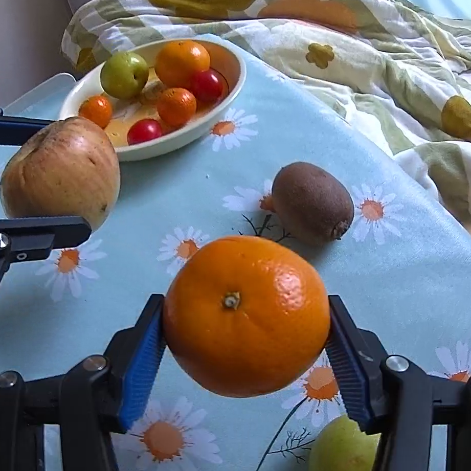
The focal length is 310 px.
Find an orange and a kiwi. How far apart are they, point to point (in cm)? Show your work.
Orange: pixel (246, 317), depth ~ 9.3 cm
Kiwi: pixel (312, 202), depth ~ 19.6 cm
Offset across the image ~ 6.0 cm
Depth offset = 19.6 - 9.3 = 10.3 cm
Straight-line distance = sqrt(offset across the image**2 + depth offset**2) = sqrt(6.0**2 + 10.3**2) = 11.9 cm
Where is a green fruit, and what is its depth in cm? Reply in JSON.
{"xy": [342, 457], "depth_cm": 10.9}
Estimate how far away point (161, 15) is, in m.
0.757
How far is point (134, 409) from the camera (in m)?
0.073
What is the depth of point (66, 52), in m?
0.861
